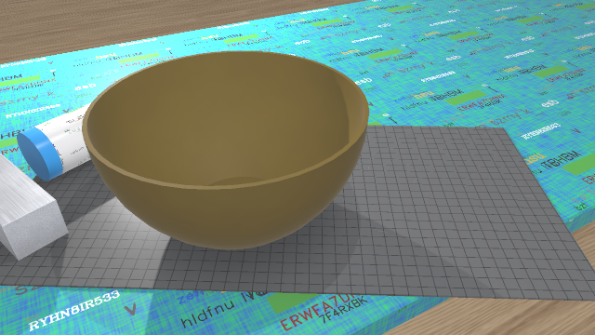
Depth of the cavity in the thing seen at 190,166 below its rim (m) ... 0.12
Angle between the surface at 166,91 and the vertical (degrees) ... 11
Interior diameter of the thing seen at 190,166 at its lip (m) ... 0.23
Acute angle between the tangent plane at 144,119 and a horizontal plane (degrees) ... 72
